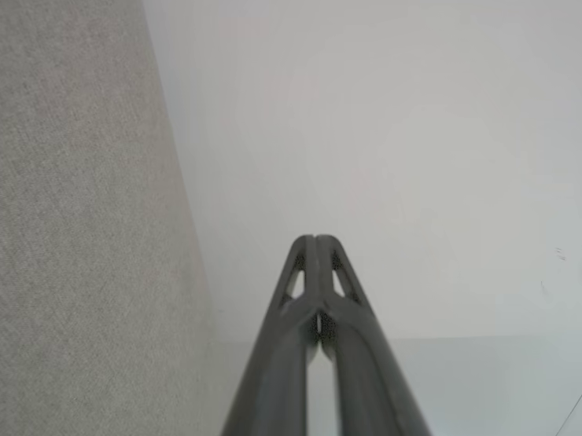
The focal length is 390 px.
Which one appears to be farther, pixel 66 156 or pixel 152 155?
pixel 152 155

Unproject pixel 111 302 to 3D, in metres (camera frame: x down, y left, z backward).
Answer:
(0.058, 0.123, -0.279)

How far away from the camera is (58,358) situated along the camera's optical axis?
22.7 centimetres

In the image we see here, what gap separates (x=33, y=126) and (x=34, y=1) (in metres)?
0.068

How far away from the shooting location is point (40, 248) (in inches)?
8.35

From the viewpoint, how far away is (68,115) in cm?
23.4

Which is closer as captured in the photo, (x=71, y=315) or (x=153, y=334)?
(x=71, y=315)

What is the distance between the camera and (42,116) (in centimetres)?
21.1

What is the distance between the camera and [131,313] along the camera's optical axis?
310 mm

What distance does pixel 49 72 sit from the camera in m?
0.216

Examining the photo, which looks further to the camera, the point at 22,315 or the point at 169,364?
the point at 169,364

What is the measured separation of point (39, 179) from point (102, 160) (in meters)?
0.061

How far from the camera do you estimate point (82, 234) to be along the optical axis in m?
0.248

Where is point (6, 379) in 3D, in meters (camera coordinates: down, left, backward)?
(0.076, 0.134, -0.193)

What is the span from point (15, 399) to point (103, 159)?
0.147 meters

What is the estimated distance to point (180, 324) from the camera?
0.420 meters

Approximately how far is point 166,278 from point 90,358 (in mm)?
127

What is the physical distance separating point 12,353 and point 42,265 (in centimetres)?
4.4

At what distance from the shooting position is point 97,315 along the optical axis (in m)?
0.263

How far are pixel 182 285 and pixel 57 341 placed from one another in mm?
203

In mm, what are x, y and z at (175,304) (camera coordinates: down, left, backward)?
(86, 115, -406)
